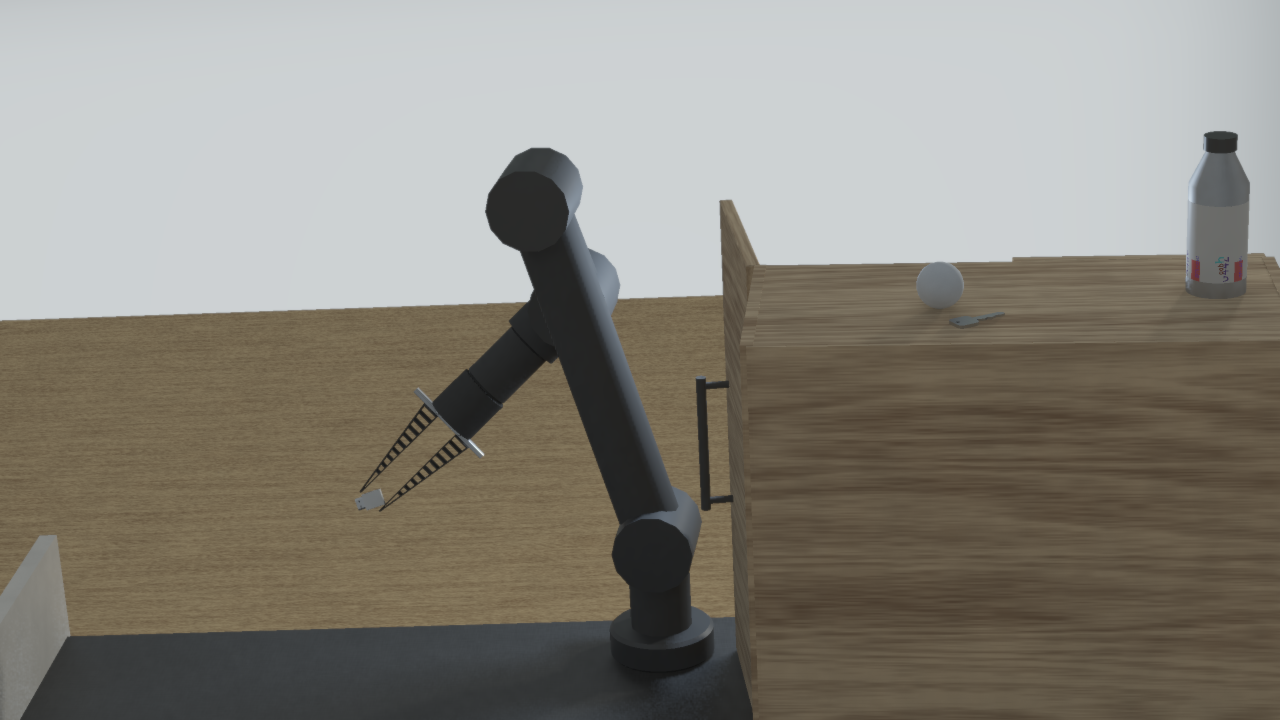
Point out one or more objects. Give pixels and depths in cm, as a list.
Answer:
- ball (940, 285): 221.7 cm
- bottle (1218, 221): 220.7 cm

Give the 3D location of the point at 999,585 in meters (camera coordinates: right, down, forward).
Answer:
(0.323, 0.203, 2.221)

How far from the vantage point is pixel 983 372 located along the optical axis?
215.5cm

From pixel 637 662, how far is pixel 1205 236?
861mm

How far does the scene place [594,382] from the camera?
2664mm

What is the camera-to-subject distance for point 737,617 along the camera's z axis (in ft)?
9.02

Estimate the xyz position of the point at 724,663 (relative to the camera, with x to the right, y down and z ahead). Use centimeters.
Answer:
(9.4, 33.9, 276.4)

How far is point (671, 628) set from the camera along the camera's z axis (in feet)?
9.04

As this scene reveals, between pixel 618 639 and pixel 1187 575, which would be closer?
pixel 1187 575

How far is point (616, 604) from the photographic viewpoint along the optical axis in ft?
16.69

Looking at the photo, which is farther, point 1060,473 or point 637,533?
point 637,533

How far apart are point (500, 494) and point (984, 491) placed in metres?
3.55

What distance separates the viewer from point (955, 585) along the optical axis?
2.23 m

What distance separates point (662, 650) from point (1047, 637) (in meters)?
0.61

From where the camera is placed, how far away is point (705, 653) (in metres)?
2.76

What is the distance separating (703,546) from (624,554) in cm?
264.4

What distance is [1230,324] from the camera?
2165mm

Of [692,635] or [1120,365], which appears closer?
[1120,365]
